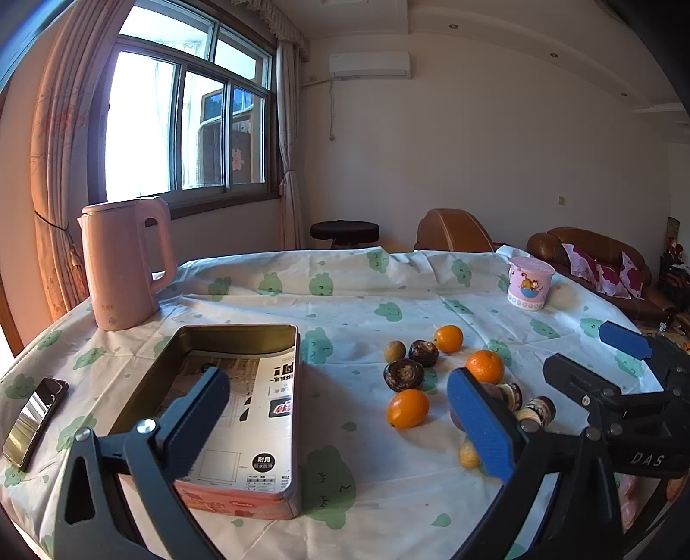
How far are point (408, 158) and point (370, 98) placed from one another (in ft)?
2.41

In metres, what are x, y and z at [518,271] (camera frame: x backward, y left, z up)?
(-0.412, -0.341, 0.044)

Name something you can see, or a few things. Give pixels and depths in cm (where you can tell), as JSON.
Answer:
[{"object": "kettle", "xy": [122, 262], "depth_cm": 32.4}, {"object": "open tin", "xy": [227, 415]}]

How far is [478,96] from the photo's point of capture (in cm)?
176.0

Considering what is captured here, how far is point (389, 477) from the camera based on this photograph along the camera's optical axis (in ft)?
0.53

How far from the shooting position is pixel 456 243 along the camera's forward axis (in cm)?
128.9

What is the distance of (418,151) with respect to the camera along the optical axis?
85.39 inches

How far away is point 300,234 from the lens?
8.099ft

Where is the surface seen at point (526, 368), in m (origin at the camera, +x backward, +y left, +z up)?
(-0.264, -0.242, -0.095)

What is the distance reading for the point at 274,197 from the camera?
2.22 meters

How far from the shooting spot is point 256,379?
0.27 metres

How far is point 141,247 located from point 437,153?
2.53 metres

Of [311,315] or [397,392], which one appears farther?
[311,315]

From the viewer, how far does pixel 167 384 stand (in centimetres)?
23.1

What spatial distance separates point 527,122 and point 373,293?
2837mm

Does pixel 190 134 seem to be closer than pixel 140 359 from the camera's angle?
No

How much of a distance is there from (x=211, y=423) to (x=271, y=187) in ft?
8.00
